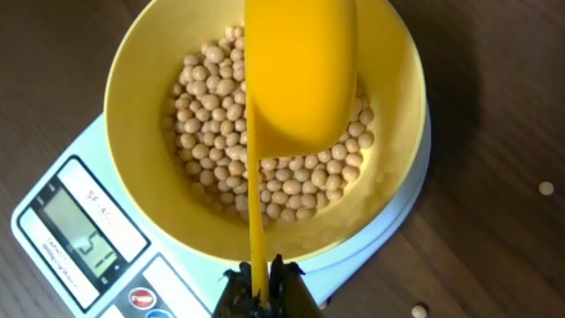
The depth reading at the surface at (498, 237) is 8.5in.
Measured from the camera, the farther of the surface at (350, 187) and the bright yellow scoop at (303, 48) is the surface at (350, 187).
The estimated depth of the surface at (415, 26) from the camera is 9.3in.
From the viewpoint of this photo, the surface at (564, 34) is 9.0in away.
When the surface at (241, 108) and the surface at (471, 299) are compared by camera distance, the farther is the surface at (471, 299).
